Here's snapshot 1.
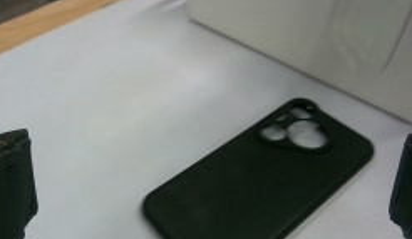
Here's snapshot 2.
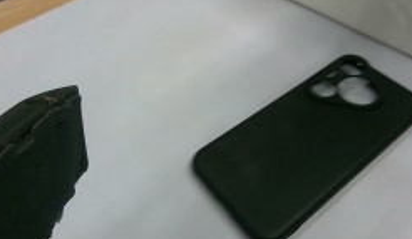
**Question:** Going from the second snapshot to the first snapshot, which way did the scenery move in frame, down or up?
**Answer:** down

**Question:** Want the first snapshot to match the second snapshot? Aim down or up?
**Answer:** down

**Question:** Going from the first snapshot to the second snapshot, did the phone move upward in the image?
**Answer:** yes

